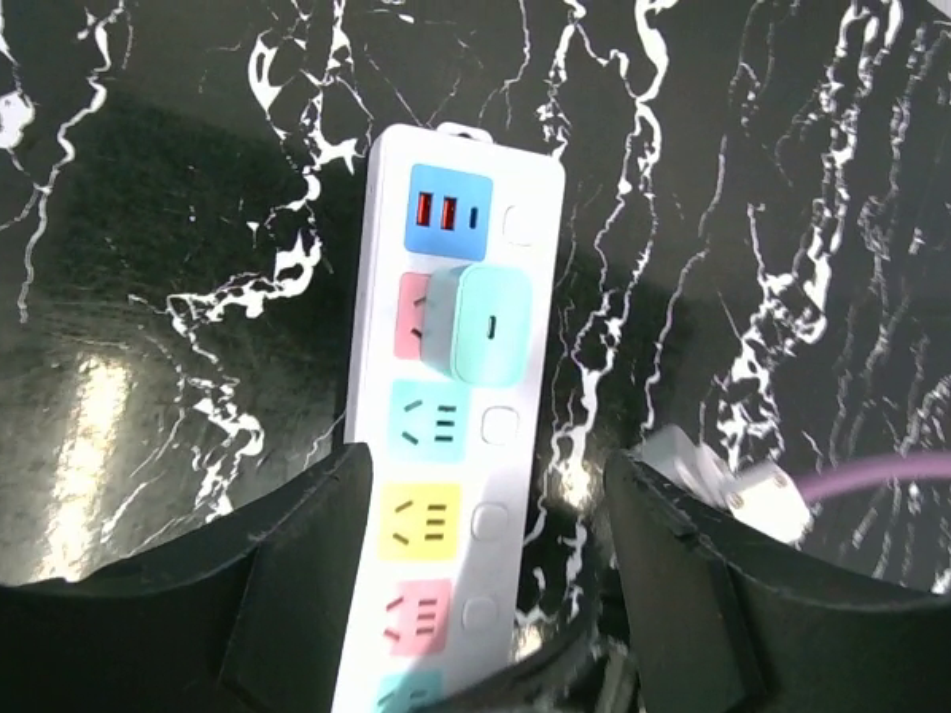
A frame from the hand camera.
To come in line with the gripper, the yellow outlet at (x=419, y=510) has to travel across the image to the right.
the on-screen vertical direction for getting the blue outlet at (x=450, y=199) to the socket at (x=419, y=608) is down
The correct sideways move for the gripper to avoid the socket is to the right.
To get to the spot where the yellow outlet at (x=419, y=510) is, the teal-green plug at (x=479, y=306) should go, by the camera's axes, 0.03 m to the left, 0.08 m down and 0.05 m forward.
